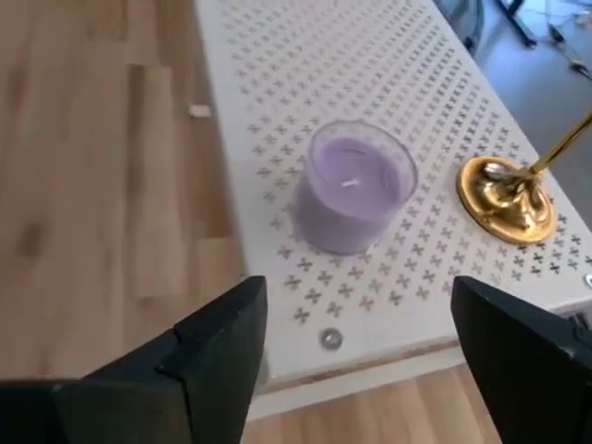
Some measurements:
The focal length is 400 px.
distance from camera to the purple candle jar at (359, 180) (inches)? ~7.3 in
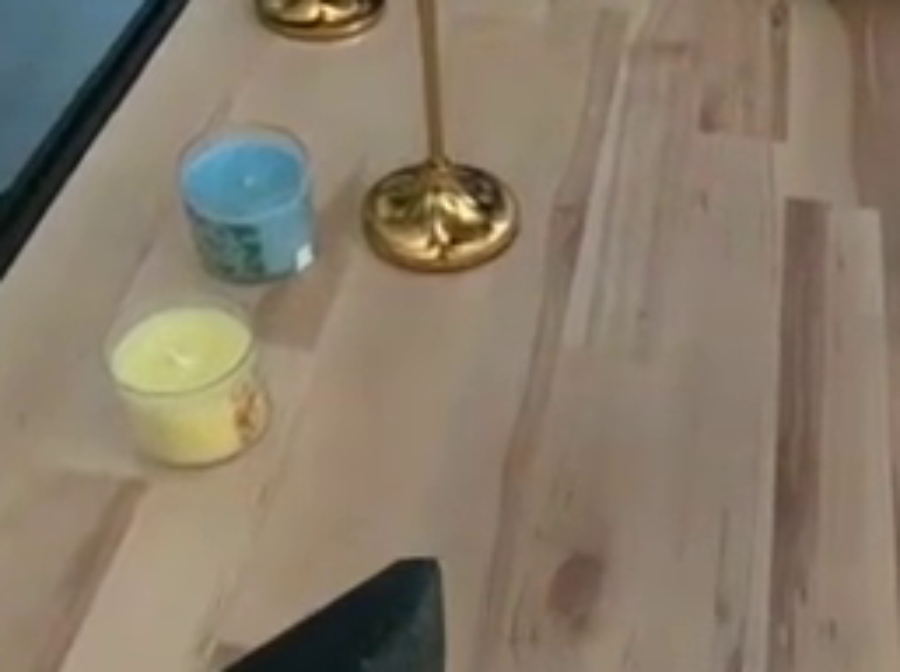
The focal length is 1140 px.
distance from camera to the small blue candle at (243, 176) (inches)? ~17.9 in
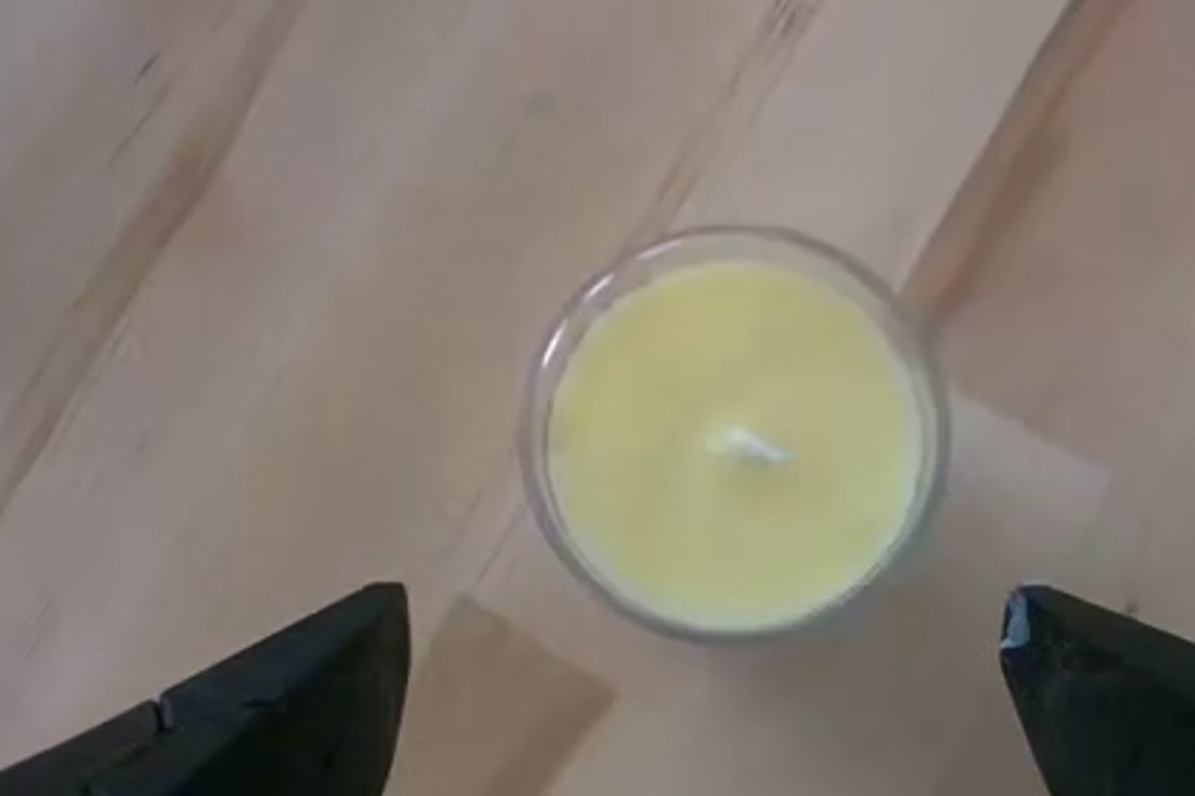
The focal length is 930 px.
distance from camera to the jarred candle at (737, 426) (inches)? ~4.6 in
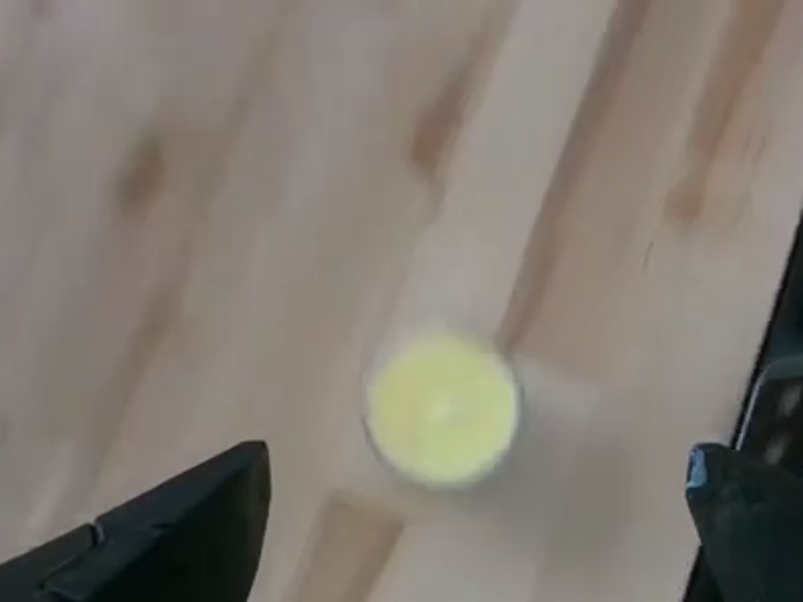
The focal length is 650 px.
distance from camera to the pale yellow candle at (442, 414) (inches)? ~8.2 in
